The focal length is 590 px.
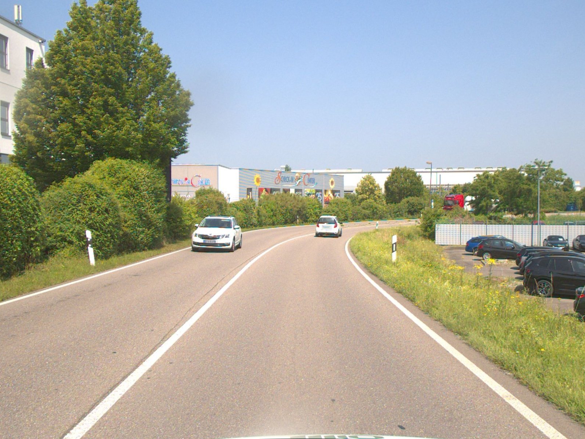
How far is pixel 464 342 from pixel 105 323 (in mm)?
5003

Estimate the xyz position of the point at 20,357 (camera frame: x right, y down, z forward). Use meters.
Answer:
(-2.96, 1.44, 6.50)

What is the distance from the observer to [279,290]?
41.7 ft

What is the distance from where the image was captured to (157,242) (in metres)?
25.1

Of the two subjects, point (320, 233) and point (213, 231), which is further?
point (320, 233)

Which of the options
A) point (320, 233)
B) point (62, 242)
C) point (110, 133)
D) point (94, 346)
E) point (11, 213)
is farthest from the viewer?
point (320, 233)

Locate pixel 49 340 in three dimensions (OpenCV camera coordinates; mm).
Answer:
(-3034, 1441, 7446)

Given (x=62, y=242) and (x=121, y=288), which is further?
(x=62, y=242)

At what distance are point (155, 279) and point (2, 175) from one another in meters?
4.12

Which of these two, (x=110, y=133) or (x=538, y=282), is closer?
(x=110, y=133)

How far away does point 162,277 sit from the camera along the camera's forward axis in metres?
15.0

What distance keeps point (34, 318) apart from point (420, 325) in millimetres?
5768

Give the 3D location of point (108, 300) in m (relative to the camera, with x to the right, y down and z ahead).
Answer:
(-3.38, 1.42, 10.90)

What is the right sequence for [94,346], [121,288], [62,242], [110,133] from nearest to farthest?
[94,346], [121,288], [62,242], [110,133]

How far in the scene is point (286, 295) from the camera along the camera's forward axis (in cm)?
1182

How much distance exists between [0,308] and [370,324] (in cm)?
609

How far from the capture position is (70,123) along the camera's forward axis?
2389cm

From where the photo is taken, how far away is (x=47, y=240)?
680 inches

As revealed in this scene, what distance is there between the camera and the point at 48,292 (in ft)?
39.1

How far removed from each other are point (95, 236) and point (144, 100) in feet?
27.9

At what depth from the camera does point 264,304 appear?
34.7ft

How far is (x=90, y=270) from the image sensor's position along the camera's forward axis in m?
15.7

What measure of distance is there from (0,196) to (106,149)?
10.8 meters
